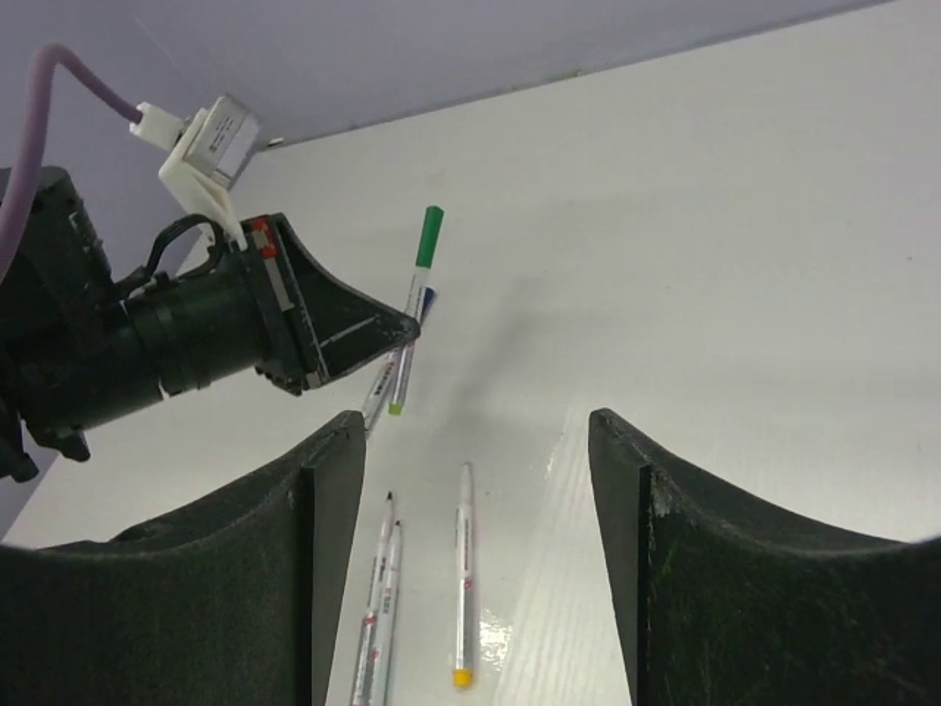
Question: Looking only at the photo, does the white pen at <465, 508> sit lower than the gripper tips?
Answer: Yes.

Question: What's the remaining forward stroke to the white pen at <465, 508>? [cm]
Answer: 7 cm.

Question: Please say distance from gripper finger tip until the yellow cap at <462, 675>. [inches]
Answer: 9 in.

